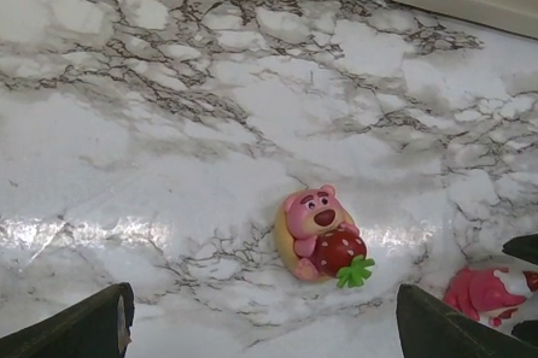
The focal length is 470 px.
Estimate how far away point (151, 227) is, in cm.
29.8
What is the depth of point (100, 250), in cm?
28.8
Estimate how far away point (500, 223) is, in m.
0.366
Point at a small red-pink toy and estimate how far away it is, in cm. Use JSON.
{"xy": [490, 294], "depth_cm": 30.1}
